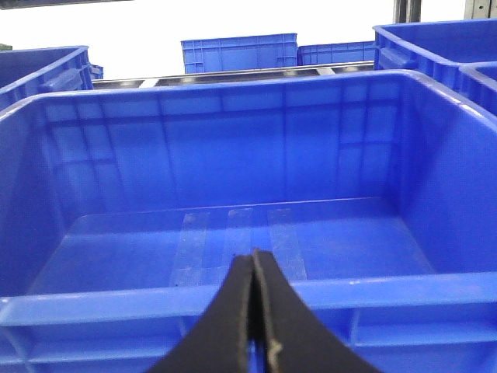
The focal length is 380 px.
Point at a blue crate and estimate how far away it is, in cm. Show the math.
Location: (265, 50)
Endpoints: (183, 57), (295, 49)
Size in pixels = sqrt((295 - 183)^2 + (57 - 49)^2) = 112 px
True size ≈ 43.1 cm
Distance from the camera = focal length * true size / size in pixels = 380 * 43.1 / 112 = 146.2 cm
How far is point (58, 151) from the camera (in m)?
0.447
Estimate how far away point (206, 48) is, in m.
1.443
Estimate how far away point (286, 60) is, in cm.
148.8
